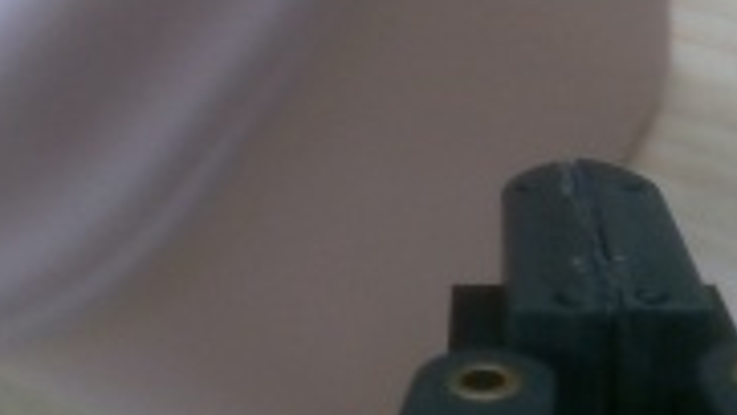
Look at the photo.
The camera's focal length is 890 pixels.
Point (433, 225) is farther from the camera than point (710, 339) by 0.064 metres.
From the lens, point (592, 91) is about 0.175 metres away.
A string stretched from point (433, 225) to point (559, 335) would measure 0.063 metres.
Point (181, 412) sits 0.108 metres from the camera.
